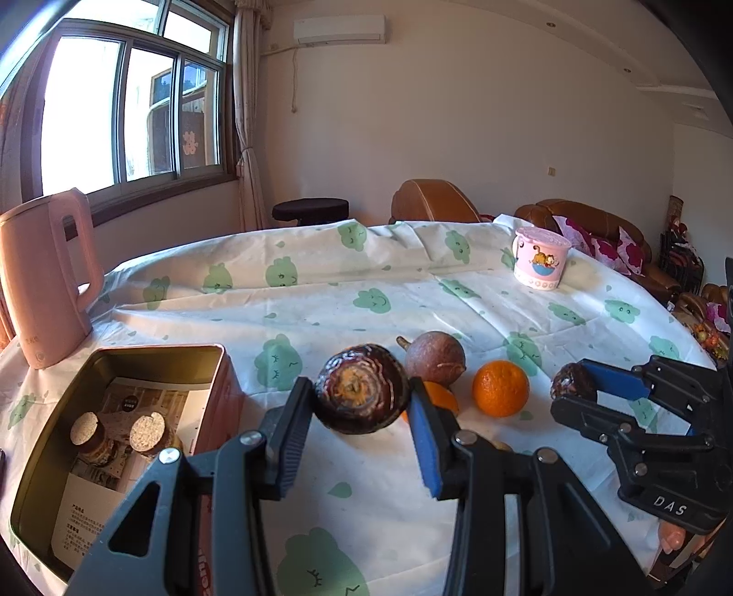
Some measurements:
the dark wrinkled round fruit at x=362, y=390 camera depth: 10.5 cm.
farther from viewpoint the round table at x=321, y=284 vs the spot at pixel x=204, y=449: The round table at x=321, y=284.
measured depth of the pink cartoon cup at x=541, y=259: 36.4 cm.
camera range gap the spot at pixel x=307, y=127 over the open tin box at x=220, y=367: 186.5 cm.
the open tin box at x=220, y=367 → the round table at x=321, y=284 length: 21.4 cm.
depth to the spot at pixel x=366, y=483: 14.6 cm.
d(the dark wrinkled round fruit at x=362, y=390, the pink cartoon cup at x=541, y=259): 40.0 cm.
